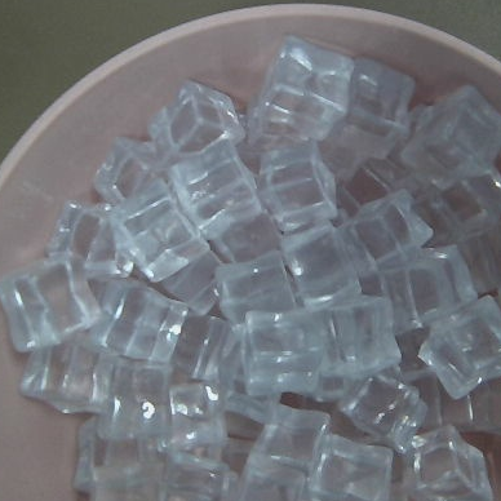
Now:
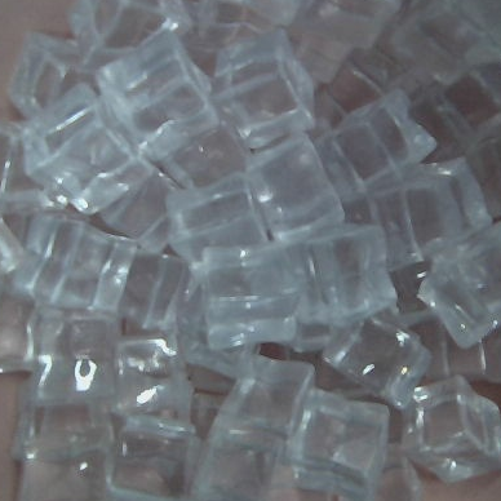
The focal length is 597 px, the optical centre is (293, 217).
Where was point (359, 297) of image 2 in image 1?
[371, 356]
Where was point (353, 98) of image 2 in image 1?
[366, 193]
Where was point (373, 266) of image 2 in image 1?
[383, 330]
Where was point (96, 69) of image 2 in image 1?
[168, 167]
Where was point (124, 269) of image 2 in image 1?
[177, 327]
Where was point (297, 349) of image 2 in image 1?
[318, 398]
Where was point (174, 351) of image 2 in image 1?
[217, 398]
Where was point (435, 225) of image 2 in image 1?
[432, 298]
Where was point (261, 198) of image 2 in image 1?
[294, 272]
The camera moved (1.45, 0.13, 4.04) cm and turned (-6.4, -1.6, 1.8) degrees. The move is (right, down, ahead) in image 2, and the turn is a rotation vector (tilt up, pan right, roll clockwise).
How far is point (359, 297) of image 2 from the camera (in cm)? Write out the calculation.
Same point in image 1: (371, 356)
Lens distortion: small
Corrected for the turn = (371, 356) rotated by (6.4, 1.6, -1.8) degrees = (390, 285)
Disparity in x = 390 - 359 = 31 px
Pixels from centre = 390 - 293 = 97 px
Depth = (focal length * move right - pixels from centre * move ahead) / disparity = (597 * 1.45 - 97 * 4.04) / 31 = (865.65 - 391.88) / 31 = 473.77 / 31 = 15.3 cm
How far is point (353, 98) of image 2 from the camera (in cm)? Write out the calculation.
Same point in image 1: (366, 193)
Lens distortion: small
Corrected for the turn = (366, 193) rotated by (6.4, 1.6, -1.8) degrees = (382, 123)
Disparity in x = 382 - 353 = 29 px
Pixels from centre = 382 - 293 = 89 px
Depth = (focal length * move right - pixels from centre * move ahead) / disparity = (597 * 1.45 - 89 * 4.04) / 29 = (865.65 - 359.56) / 29 = 506.09 / 29 = 17.5 cm
